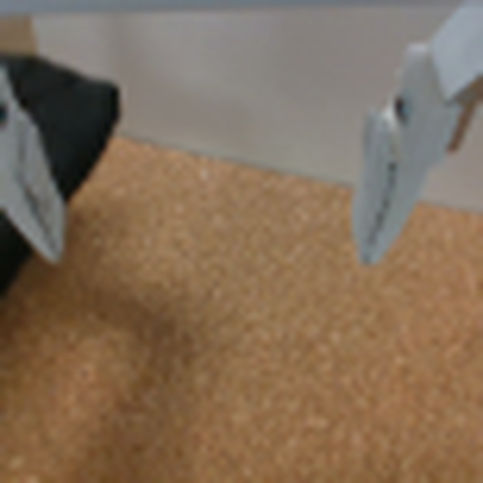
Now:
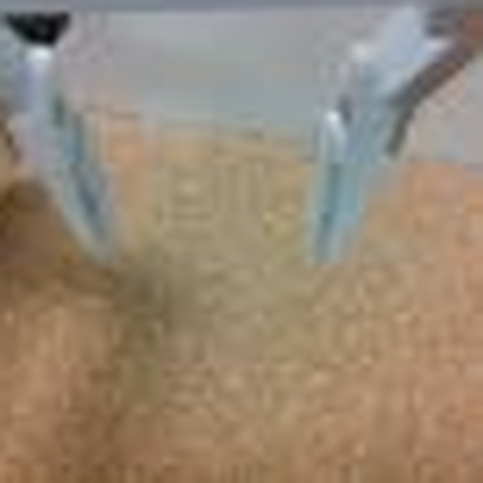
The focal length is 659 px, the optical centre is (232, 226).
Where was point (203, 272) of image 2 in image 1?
[221, 309]
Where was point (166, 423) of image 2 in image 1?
[181, 453]
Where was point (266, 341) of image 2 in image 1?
[273, 380]
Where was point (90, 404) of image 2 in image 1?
[116, 432]
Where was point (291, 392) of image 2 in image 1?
[294, 429]
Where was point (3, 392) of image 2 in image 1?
[40, 415]
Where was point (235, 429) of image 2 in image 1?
[240, 464]
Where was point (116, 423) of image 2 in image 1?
[137, 450]
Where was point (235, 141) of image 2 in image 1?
[256, 175]
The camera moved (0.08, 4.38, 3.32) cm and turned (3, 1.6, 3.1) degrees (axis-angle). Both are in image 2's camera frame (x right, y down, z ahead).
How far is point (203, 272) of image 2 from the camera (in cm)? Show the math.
Same point in image 1: (221, 309)
Lens distortion: small
Without the rotation = (221, 309) rotated by (-3, -1.6, -3.1) degrees = (208, 345)
Disparity in y = 345 - 272 = 73 px
Pixels from centre = 345 - 226 = 119 px
Depth = (focal length * move down - pixels from centre * move ahead) / disparity = (659 * 4.38 - 119 * 3.32) / 73 = (2886.42 - 395.08) / 73 = 2491.34 / 73 = 34.1 cm
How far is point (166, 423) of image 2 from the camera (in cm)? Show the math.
Same point in image 1: (181, 453)
Lens distortion: small
Without the rotation = (181, 453) rotated by (-3, -1.6, -3.1) degrees = (175, 496)
Disparity in y = 496 - 423 = 73 px
Pixels from centre = 496 - 226 = 270 px
Depth = (focal length * move down - pixels from centre * move ahead) / disparity = (659 * 4.38 - 270 * 3.32) / 73 = (2886.42 - 896.4) / 73 = 1990.02 / 73 = 27.3 cm
